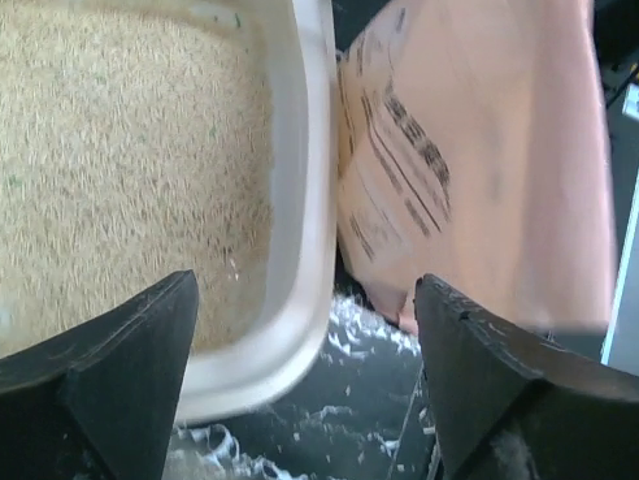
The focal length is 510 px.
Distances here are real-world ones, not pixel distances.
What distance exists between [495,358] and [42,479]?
72 millimetres

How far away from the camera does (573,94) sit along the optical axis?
14.9cm

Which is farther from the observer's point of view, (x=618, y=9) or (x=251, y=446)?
(x=618, y=9)

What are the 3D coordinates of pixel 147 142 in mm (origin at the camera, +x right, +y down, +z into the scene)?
(-126, -72, 367)

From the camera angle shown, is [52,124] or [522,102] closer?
[522,102]

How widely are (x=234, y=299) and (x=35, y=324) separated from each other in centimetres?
13.7

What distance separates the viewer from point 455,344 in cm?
11.3

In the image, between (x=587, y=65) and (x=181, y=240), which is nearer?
(x=587, y=65)

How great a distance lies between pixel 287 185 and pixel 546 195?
27.1 centimetres

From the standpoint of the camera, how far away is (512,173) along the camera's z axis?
0.174 metres

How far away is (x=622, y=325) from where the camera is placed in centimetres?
47.7

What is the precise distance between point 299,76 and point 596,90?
178 mm

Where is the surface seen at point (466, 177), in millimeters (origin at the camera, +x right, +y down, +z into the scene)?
(61, -26, 211)

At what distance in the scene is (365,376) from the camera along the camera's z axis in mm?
409

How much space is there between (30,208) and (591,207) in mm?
343

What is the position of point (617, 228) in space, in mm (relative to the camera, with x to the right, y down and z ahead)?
(289, -12, 493)

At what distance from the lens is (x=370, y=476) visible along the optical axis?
39.8 centimetres

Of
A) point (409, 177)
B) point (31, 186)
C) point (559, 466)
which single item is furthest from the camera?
point (31, 186)

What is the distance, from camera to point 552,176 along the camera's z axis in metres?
0.152

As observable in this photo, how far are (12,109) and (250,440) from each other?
29.4cm

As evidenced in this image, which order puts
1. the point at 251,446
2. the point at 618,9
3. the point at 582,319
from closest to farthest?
1. the point at 582,319
2. the point at 251,446
3. the point at 618,9

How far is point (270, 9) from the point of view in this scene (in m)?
0.375

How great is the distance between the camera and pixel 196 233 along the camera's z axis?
0.374 meters
